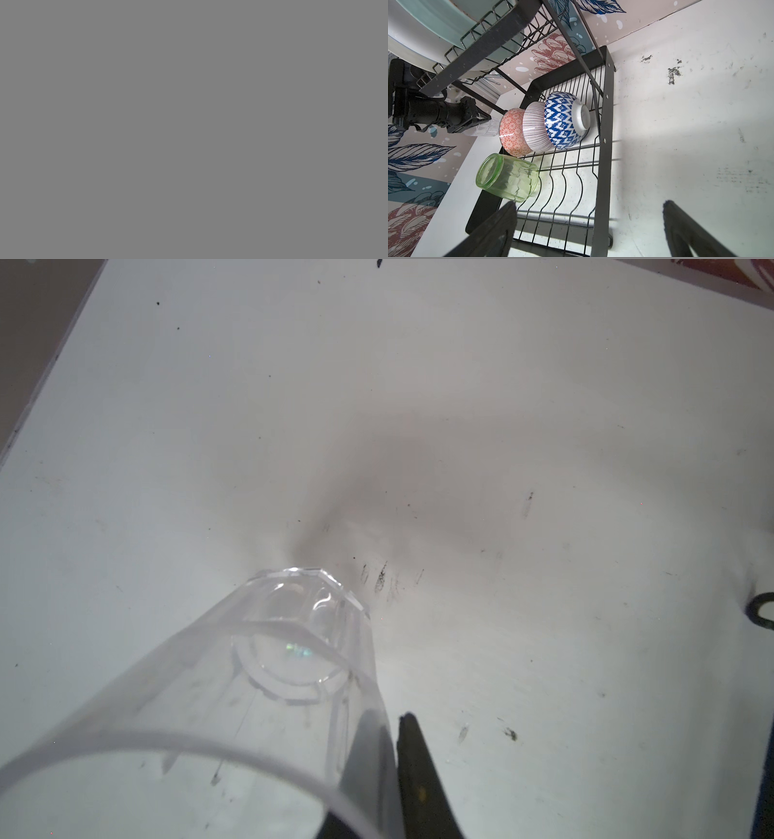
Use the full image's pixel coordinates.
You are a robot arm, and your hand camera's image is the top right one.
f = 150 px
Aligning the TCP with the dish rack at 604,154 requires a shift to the right.
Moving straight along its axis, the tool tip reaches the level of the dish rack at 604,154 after 132 mm.
